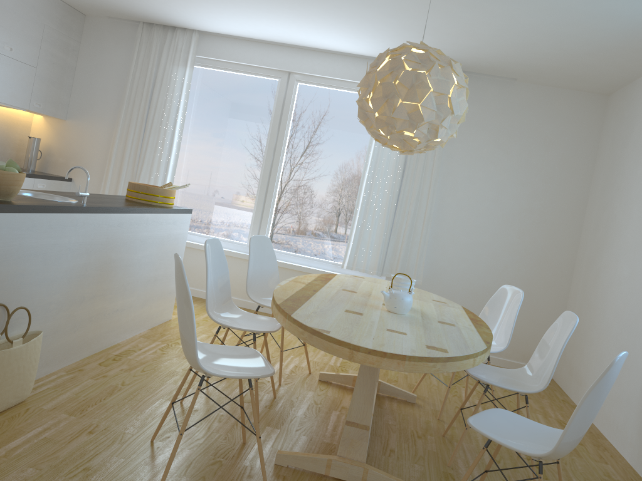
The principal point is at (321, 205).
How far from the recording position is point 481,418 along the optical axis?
7.65ft

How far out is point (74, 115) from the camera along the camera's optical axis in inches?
236

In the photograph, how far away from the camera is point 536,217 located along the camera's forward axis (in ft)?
17.3

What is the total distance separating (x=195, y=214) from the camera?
19.2ft

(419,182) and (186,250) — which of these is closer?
(419,182)

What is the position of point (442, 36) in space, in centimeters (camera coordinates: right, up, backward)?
(97, 135, -442)

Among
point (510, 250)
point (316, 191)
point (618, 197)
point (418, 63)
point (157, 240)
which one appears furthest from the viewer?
point (316, 191)

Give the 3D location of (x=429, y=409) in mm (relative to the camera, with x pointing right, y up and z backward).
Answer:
(723, -1363, -3708)

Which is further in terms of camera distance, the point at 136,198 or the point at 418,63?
the point at 136,198

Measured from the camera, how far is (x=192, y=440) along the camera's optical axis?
264cm

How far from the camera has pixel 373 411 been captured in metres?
3.21

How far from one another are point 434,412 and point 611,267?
187 centimetres

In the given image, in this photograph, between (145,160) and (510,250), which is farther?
(145,160)

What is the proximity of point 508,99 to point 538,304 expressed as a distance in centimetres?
197

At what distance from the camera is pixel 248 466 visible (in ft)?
8.17

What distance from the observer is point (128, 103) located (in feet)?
19.1

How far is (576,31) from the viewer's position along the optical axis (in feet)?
12.5

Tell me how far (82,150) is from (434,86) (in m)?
4.41

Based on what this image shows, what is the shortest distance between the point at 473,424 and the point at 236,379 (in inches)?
70.5

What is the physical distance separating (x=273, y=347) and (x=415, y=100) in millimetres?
2471

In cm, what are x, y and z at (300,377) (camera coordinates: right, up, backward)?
(-14, -119, -385)

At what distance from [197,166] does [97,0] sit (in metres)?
1.85

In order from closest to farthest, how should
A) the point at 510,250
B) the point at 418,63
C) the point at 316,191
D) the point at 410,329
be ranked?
the point at 410,329
the point at 418,63
the point at 510,250
the point at 316,191
